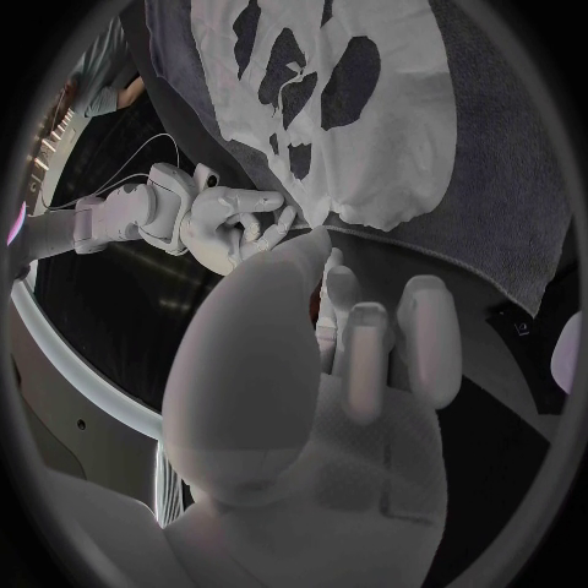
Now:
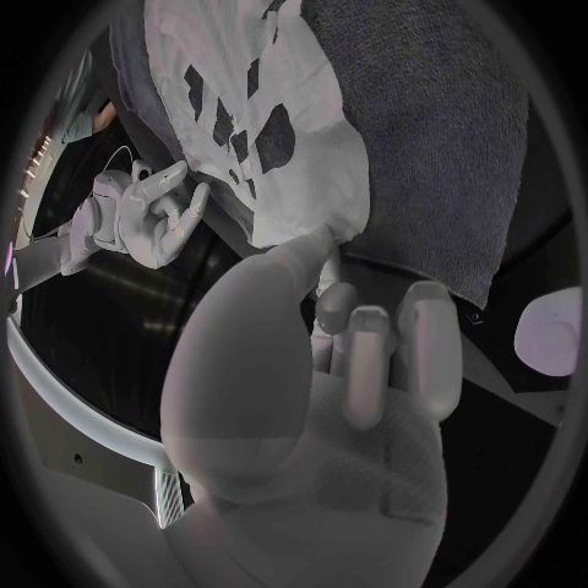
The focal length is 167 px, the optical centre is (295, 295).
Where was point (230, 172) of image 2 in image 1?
[272, 138]
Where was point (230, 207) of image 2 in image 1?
[262, 183]
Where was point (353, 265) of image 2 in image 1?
[398, 254]
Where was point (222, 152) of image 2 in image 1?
[266, 113]
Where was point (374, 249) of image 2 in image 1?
[433, 238]
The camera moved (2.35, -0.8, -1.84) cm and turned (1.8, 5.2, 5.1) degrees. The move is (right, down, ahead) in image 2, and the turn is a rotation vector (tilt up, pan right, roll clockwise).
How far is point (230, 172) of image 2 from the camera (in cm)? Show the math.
Same point in image 1: (272, 138)
Lens distortion: too large to triangulate
Estimated depth ≈ 14.8 cm
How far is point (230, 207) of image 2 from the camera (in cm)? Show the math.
Same point in image 1: (262, 183)
Lens distortion: too large to triangulate
Estimated depth ≈ 22.7 cm
